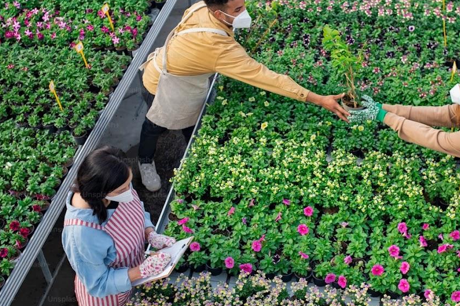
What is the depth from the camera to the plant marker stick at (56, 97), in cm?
429.7
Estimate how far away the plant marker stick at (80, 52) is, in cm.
466.0
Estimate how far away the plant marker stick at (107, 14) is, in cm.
491.8
